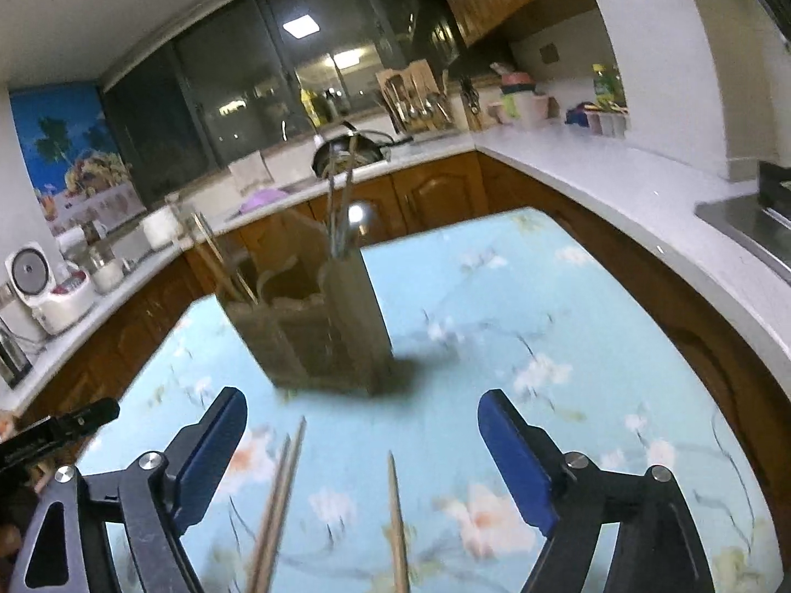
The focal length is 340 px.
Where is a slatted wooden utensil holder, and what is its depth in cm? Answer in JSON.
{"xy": [314, 330], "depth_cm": 29.8}
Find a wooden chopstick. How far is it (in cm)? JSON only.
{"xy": [396, 528], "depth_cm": 19.6}
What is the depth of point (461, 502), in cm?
19.7
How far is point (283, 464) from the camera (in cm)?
28.1
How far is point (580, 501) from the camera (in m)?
0.053
